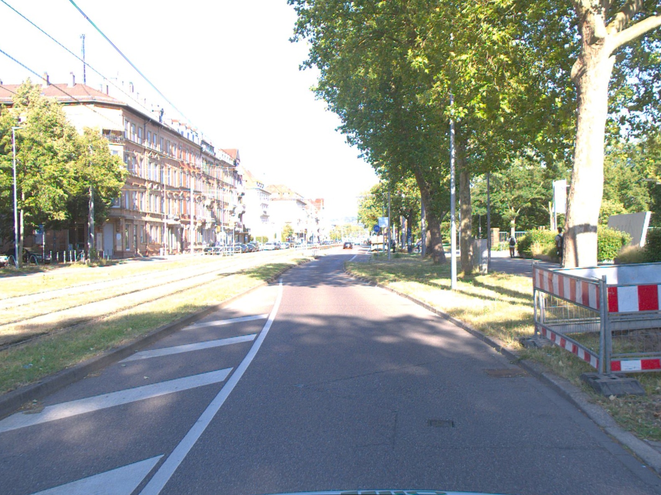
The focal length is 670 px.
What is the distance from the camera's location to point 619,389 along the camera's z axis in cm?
633

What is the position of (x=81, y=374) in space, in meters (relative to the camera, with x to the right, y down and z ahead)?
(-2.83, 1.38, 7.72)

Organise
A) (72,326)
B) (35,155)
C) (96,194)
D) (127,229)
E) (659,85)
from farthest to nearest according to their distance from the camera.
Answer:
(127,229) > (96,194) > (35,155) > (659,85) > (72,326)

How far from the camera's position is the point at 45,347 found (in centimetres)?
1008

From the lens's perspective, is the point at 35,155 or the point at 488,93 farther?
the point at 35,155

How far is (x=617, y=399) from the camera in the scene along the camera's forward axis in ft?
20.3

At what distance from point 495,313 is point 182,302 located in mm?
8701

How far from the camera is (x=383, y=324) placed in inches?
543

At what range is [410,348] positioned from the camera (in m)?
10.3

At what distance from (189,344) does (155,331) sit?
0.93m

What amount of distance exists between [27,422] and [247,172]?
5181 centimetres

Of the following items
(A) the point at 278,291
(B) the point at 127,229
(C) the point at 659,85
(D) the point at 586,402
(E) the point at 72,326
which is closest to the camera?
(D) the point at 586,402

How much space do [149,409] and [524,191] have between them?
63.9 m

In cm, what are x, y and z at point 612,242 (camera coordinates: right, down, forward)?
(1395, -23, 3248)

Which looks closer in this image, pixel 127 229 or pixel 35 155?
pixel 35 155

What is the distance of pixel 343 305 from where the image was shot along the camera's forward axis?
1853cm

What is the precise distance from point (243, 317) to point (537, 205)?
217 feet

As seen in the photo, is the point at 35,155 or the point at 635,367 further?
the point at 35,155

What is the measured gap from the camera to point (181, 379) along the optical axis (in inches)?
311

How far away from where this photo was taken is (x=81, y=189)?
55.1 m

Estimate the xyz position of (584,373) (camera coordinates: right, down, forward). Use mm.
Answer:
(2808, 1334, 7274)

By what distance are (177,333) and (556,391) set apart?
7294mm

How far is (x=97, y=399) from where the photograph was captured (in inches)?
274
